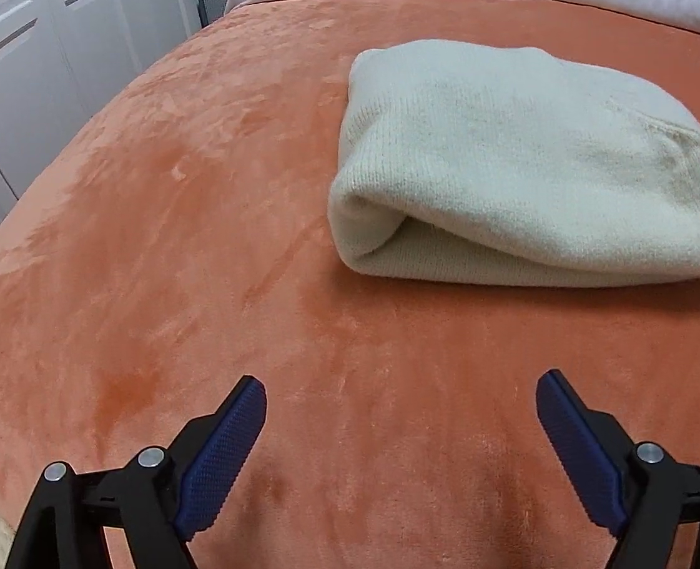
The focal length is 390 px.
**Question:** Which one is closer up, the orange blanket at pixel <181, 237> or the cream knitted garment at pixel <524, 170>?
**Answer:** the cream knitted garment

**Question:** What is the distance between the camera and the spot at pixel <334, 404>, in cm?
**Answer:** 16.7 centimeters

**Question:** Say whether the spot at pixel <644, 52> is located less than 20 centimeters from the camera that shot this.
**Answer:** no

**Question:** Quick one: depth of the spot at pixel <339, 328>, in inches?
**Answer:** 7.5 inches

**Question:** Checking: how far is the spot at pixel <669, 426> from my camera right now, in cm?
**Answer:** 12.9 centimeters

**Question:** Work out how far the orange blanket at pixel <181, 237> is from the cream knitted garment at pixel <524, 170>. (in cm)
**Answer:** 22.2 centimeters

